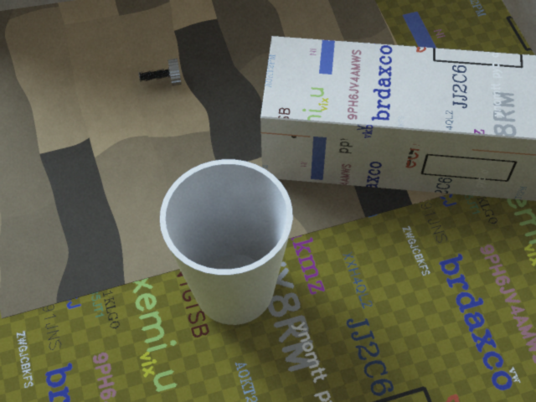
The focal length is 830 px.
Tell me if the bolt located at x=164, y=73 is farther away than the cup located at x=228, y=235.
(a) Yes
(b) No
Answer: a
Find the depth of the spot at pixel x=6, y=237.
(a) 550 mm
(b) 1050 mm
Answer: a
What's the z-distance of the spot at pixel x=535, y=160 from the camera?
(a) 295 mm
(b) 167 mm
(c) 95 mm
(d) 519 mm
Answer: d
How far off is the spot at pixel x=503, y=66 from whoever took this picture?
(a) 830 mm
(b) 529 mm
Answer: b
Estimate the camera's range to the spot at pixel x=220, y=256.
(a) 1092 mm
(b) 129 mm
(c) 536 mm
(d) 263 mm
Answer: c
